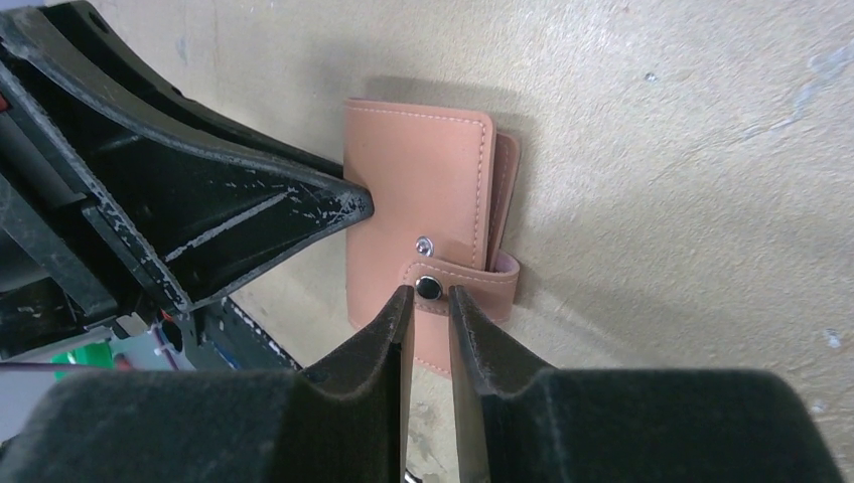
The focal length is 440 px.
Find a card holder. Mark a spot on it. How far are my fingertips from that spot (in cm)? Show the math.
Where the fingertips would meet: at (430, 293), depth ~ 15.0 cm
Card holder: at (431, 160), depth ~ 15.3 cm
Forward = object depth - fingertip depth = 15.3 - 15.0 = 0.3 cm
Right of the fingertips ~ 0.0 cm
Down from the fingertips ~ -4.6 cm
Distance = sqrt(forward**2 + right**2 + down**2) = sqrt(0.3**2 + 0.0**2 + (-4.6)**2) = 4.6 cm
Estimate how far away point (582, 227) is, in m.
0.140
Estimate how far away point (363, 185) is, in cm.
18.1
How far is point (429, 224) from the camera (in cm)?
16.4
